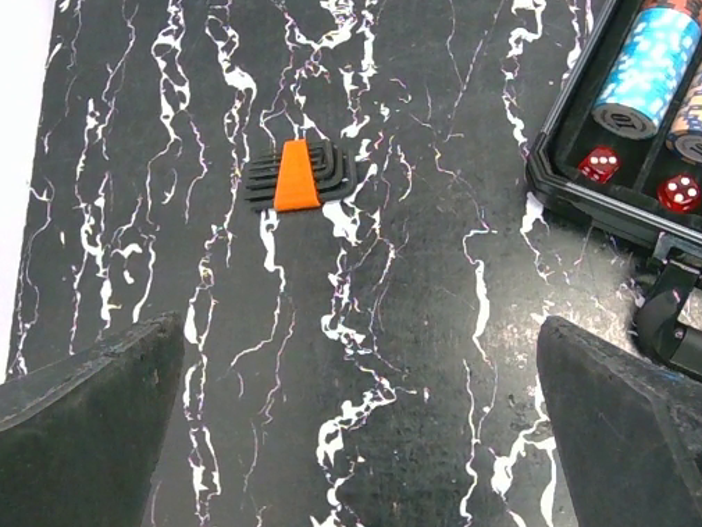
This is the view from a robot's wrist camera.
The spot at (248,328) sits 409 mm from the camera.
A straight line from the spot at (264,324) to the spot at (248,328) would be 12 mm long.
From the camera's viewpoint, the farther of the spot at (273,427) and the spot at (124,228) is the spot at (124,228).
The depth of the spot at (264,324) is 408 mm.
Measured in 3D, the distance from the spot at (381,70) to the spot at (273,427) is 259 mm.
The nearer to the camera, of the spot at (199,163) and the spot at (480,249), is the spot at (480,249).
